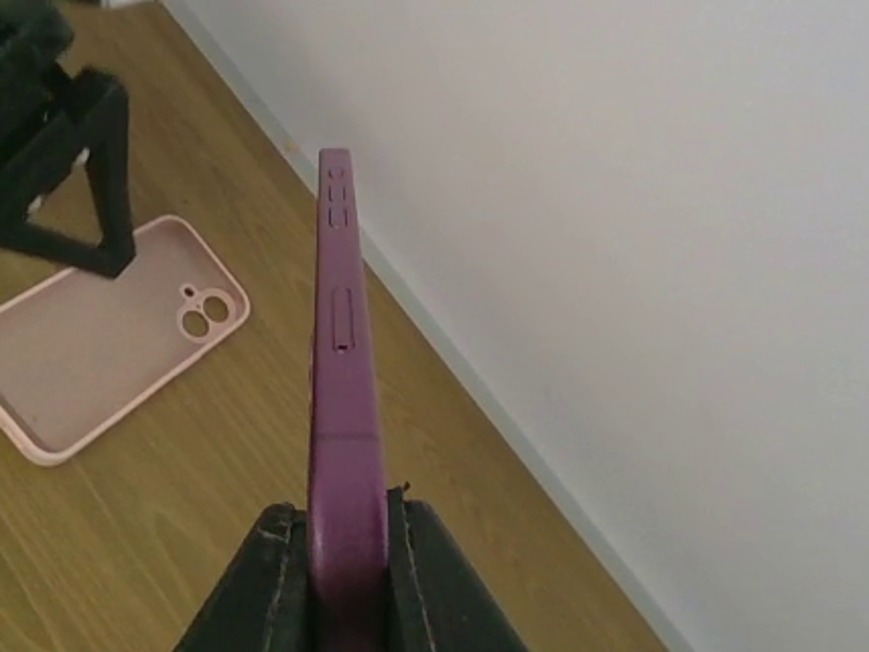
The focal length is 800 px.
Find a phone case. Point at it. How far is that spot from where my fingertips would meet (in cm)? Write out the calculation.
Where the fingertips would meet: at (348, 546), depth ≈ 9.6 cm
Phone case: at (59, 362), depth ≈ 38.3 cm
Forward = object depth - fingertip depth = 38.3 - 9.6 = 28.7 cm
Right of the fingertips ≈ -13.8 cm
Down from the fingertips ≈ 1.0 cm
Total distance = √(forward² + right² + down²) = √(28.7² + (-13.8)² + 1.0²) = 31.9 cm
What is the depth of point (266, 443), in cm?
42.9
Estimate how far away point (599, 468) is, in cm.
54.6
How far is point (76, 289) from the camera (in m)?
0.406
